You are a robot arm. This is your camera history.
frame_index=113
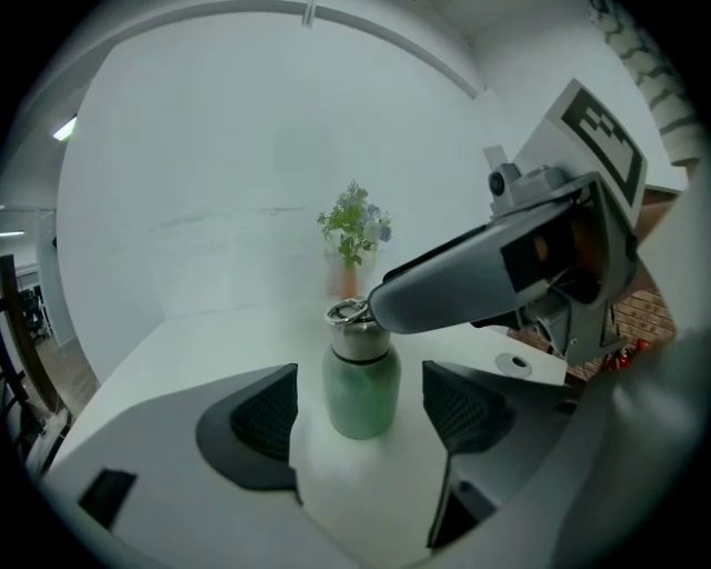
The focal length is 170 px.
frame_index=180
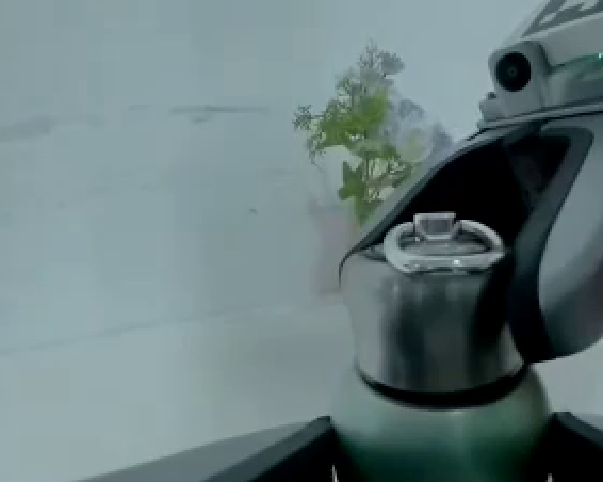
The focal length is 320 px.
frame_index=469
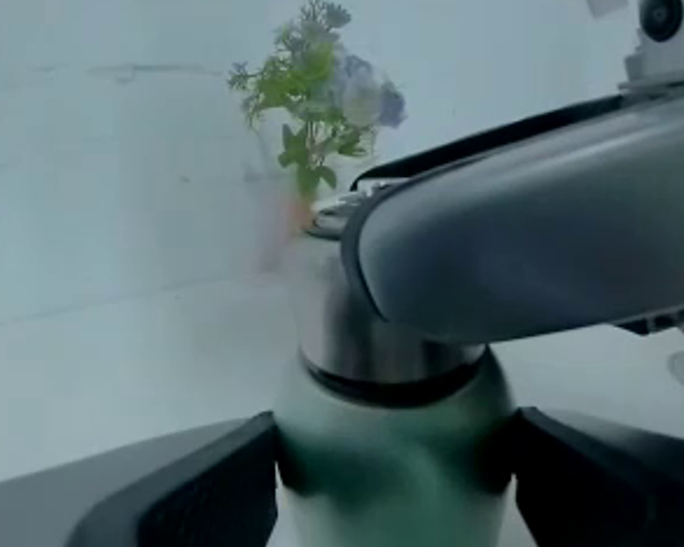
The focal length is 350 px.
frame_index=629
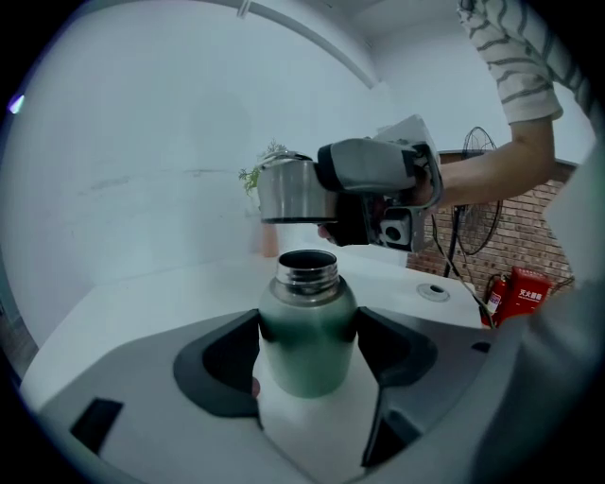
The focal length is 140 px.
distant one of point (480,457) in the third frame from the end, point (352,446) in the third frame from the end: Point (352,446) in the third frame from the end.
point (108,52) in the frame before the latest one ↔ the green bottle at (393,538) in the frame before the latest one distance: 526 millimetres.
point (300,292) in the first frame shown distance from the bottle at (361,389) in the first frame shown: 456 millimetres.
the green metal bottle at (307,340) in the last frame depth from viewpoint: 83 millimetres.
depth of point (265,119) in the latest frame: 440 millimetres.
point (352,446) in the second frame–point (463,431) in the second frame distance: 37 millimetres.
